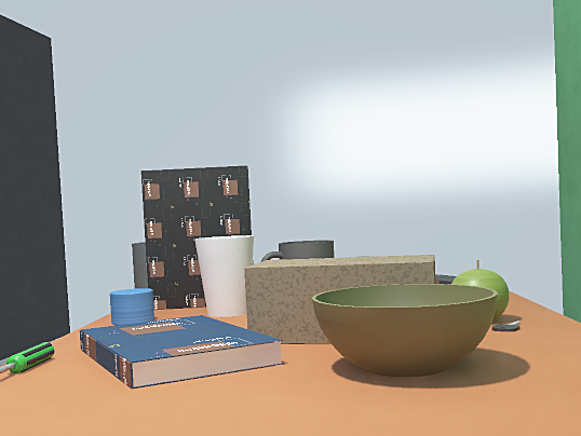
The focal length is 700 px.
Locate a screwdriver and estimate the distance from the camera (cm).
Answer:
(19,362), 64.5 cm

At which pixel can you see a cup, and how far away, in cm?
(225, 273), 94.2 cm

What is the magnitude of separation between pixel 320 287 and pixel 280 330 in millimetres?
64

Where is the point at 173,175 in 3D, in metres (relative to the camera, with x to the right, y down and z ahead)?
(-0.178, -0.064, 1.055)

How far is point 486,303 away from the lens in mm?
551

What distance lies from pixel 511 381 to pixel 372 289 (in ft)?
0.566

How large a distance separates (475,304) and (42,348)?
16.69 inches

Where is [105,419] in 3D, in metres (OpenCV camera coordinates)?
(-0.132, 0.143, 0.487)

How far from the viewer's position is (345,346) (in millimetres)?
566

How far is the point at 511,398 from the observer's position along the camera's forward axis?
0.495 meters

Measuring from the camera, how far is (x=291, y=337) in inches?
28.86

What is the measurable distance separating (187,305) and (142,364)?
482 millimetres

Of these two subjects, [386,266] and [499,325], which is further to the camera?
[499,325]

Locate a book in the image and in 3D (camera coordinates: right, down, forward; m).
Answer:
(177, 350), at (-0.100, 0.117, 0.612)

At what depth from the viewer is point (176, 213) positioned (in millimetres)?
1055

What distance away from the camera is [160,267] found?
1.055 m

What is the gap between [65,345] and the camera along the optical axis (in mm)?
785

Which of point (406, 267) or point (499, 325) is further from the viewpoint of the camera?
point (499, 325)

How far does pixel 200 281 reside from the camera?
3.473 ft

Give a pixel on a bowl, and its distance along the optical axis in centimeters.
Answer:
[406, 328], 52.9 centimeters
